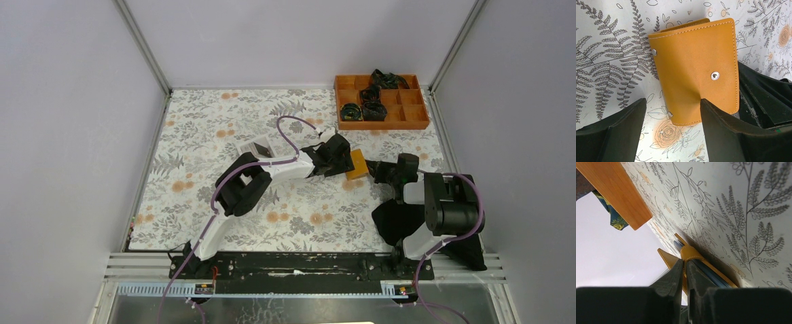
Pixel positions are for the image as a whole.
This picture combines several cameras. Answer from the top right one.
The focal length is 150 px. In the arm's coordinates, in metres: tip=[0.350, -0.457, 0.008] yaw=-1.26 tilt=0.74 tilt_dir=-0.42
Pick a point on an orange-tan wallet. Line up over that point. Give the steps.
Orange-tan wallet: at (696, 64)
Going straight down, the gripper lands at: (672, 100)
Offset right in the image ~ 0.018 m
Offset up in the image ~ 0.039 m
Image right, in the arm's axes = (cos(yaw), sin(yaw)) = (cos(-1.26), sin(-1.26)) = (0.306, -0.952)
Image up, in the arm's axes = (-sin(yaw), cos(yaw)) = (0.952, 0.306)
Move = offset right * image right + offset up * image up = 0.018 * (0.306, -0.952) + 0.039 * (0.952, 0.306) = (0.043, -0.005) m
Target = tip + move = (0.350, -0.457) + (0.043, -0.005) = (0.393, -0.462) m
Distance to move = sqrt(0.043**2 + (-0.005)**2) = 0.043 m
Lined up already (within 0.02 m)? 0.043 >= 0.02, so no
